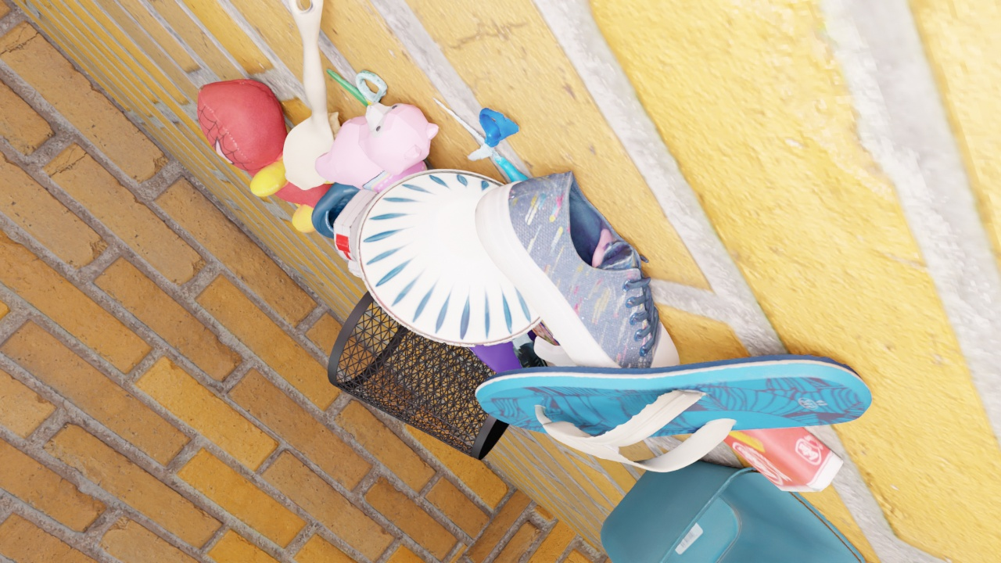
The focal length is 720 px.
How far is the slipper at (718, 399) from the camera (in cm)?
52.6
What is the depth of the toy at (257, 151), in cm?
91.6
